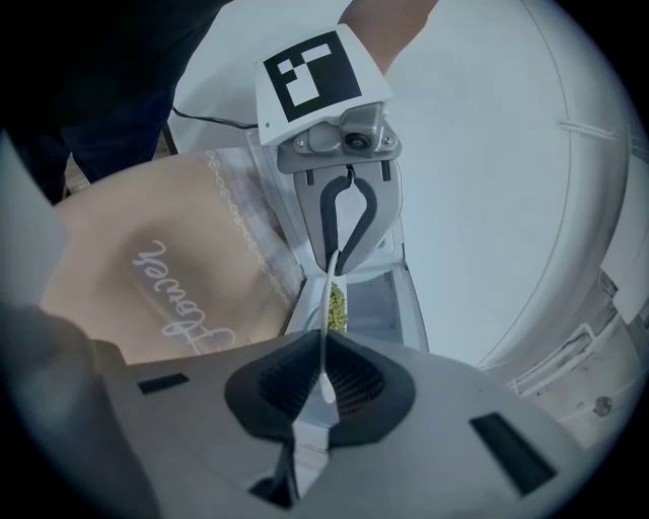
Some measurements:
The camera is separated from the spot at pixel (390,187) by 107 millimetres.
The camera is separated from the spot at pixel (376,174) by 107 millimetres.
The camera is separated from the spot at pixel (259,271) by 262 millimetres.
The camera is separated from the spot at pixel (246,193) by 254 millimetres.
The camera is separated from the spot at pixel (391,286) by 335 millimetres.
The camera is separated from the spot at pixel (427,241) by 602 millimetres.
